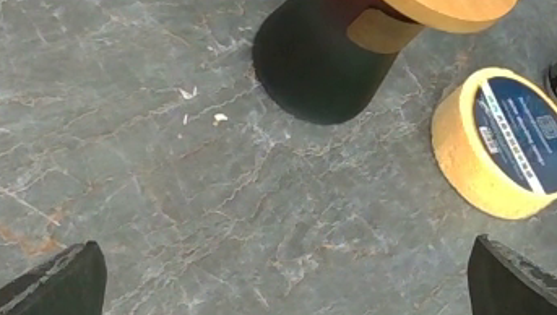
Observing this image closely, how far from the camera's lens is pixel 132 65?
1.409 ft

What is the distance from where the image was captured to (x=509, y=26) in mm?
614

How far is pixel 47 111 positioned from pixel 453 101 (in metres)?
0.27

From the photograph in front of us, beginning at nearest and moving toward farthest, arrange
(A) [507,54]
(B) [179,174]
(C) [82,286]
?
(C) [82,286] < (B) [179,174] < (A) [507,54]

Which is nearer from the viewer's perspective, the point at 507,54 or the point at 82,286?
the point at 82,286

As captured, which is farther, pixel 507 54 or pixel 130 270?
pixel 507 54

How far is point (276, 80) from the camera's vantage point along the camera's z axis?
45.4 cm

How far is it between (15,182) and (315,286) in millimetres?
177

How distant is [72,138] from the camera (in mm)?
391

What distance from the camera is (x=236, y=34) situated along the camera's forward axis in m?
0.47

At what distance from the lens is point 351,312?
16.39 inches

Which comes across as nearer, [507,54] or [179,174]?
[179,174]

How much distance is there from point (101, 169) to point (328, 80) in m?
0.15

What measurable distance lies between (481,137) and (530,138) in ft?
0.16

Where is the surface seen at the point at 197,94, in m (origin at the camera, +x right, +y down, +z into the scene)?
(-0.050, -0.039, 0.440)

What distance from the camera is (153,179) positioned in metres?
0.40

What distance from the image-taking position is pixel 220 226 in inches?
15.95

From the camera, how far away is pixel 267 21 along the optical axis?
1.533ft

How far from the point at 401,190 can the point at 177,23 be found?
0.19m

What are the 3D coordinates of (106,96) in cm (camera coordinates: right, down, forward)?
(-10.0, -3.5, 41.1)

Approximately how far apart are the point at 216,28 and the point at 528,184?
0.773ft

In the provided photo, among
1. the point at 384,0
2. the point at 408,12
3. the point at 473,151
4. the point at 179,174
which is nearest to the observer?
the point at 408,12

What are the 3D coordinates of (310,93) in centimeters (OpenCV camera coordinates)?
(2.1, -4.1, 44.7)
